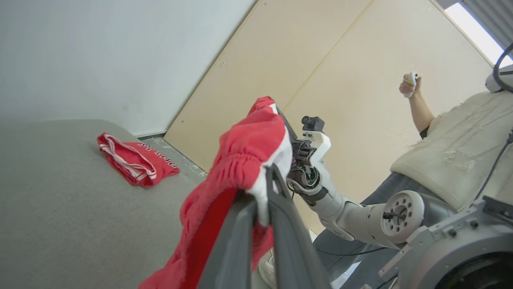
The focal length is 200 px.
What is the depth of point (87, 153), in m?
0.478
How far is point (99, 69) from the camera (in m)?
0.623
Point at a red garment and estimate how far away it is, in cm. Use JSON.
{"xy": [141, 163], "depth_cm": 53.2}
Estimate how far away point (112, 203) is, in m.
0.403
